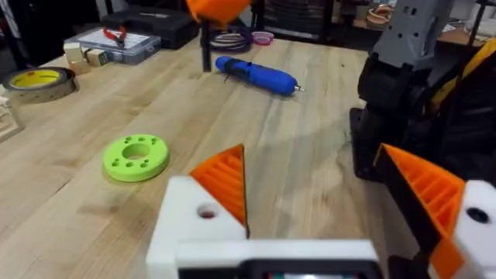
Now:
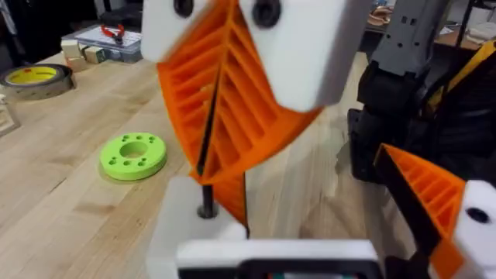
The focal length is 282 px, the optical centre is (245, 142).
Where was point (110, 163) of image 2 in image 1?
[113, 164]
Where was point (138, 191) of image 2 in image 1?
[141, 193]
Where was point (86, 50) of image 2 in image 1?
[88, 53]
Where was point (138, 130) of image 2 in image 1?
[140, 132]
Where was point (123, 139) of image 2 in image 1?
[126, 141]
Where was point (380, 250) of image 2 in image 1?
[383, 250]
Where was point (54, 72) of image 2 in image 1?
[57, 75]
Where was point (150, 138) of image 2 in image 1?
[152, 139]
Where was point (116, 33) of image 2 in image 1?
[118, 36]
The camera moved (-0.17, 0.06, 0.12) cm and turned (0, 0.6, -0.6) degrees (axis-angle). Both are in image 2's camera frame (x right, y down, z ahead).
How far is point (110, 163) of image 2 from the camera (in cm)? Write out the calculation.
Match in image 1: (113, 164)
Lens distortion: small
Corrected for the turn = (113, 164) rotated by (0, -0.6, 0.6) degrees = (109, 163)
Parallax in x = 109 − 110 = -1 px, too small to triangulate
Estimated depth ≈ 38.1 cm
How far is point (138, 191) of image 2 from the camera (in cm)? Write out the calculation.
Match in image 1: (141, 193)
Lens distortion: small
Corrected for the turn = (141, 193) rotated by (0, -0.6, 0.6) degrees = (137, 192)
Parallax in x = 137 − 138 = -1 px, too small to triangulate
Estimated depth ≈ 36.6 cm
